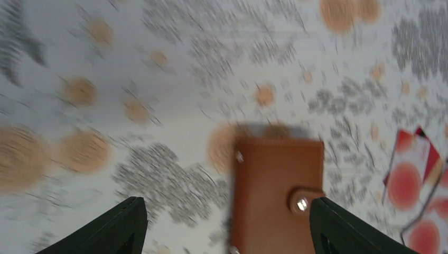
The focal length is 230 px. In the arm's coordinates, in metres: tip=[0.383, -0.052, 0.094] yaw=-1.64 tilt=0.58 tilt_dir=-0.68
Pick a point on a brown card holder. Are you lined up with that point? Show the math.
Brown card holder: at (279, 166)
Going straight down, the gripper lands at: (191, 175)
Offset right in the picture ≈ 0.067 m
Offset up in the picture ≈ 0.004 m
Picture right, in the arm's axes = (cos(yaw), sin(yaw)) = (cos(-1.64), sin(-1.64)) = (-0.069, -0.998)
Picture up, in the arm's axes = (-sin(yaw), cos(yaw)) = (0.998, -0.069)
Move = offset right × picture right + offset up × picture up = 0.067 × (-0.069, -0.998) + 0.004 × (0.998, -0.069) = (-0.001, -0.067) m
New position = tip + move = (0.383, -0.052) + (-0.001, -0.067) = (0.382, -0.119) m
Length of the move = √((-0.001)² + (-0.067)²) = 0.067 m
Lined up (within 0.02 m)? 0.067 ≥ 0.02, so no
